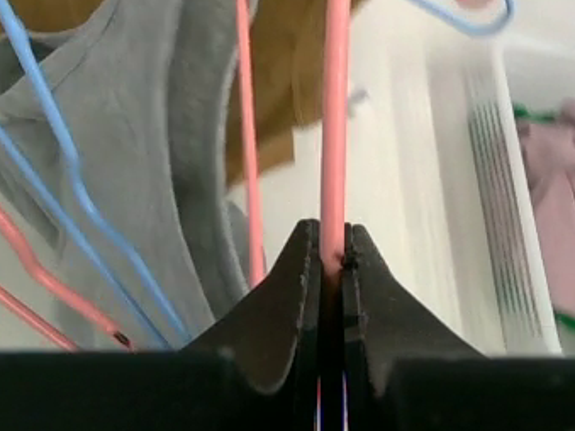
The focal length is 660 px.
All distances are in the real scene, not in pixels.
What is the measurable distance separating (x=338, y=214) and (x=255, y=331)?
0.147 ft

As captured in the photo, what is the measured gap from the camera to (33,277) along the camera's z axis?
0.503 m

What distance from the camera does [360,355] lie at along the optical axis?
8.1cm

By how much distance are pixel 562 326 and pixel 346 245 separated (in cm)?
55.3

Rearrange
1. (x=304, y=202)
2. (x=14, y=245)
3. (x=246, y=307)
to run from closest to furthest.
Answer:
(x=246, y=307) < (x=14, y=245) < (x=304, y=202)

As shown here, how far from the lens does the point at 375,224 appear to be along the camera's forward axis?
0.634 meters

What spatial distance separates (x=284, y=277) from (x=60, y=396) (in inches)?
3.08

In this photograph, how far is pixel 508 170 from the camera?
0.607 metres

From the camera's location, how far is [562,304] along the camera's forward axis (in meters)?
0.572

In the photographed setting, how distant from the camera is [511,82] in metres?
0.691

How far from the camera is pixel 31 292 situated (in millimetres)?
510

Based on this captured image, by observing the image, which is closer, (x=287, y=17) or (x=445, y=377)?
(x=445, y=377)

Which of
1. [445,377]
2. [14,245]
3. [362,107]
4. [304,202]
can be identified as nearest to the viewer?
[445,377]

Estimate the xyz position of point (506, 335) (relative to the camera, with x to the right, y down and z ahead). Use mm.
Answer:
(211, 115, 631)

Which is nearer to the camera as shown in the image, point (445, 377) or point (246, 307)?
point (445, 377)

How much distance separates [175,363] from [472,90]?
0.757 meters

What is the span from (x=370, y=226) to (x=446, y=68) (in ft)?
0.774

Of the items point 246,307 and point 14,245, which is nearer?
point 246,307

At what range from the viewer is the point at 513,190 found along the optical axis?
588mm

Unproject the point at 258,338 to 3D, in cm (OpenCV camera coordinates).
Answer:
(-0.3, 1.6, 8.7)

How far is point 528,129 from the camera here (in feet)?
1.951

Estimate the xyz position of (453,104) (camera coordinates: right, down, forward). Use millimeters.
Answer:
(188, -125, 727)

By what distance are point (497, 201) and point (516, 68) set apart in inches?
5.92
